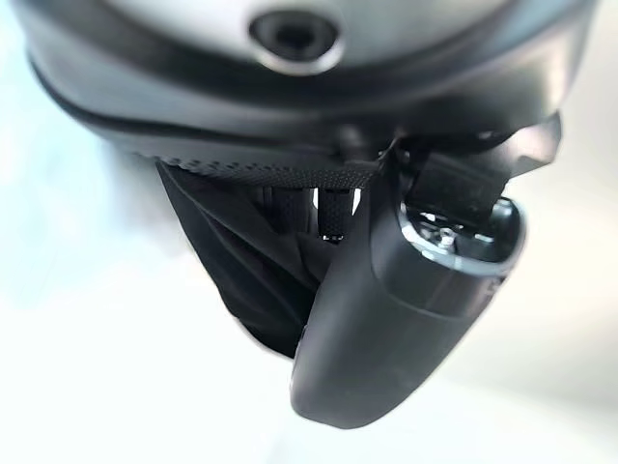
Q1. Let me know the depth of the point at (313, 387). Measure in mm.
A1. Somewhere near 79 mm.

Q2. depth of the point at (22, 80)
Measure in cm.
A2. I'd estimate 11.8 cm.

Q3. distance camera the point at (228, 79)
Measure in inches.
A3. I'd estimate 2.1 in.

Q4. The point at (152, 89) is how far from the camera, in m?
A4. Roughly 0.053 m from the viewpoint.

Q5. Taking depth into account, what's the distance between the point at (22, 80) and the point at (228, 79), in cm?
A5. Best guess: 13.2 cm.

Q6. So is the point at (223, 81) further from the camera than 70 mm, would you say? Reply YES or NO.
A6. NO

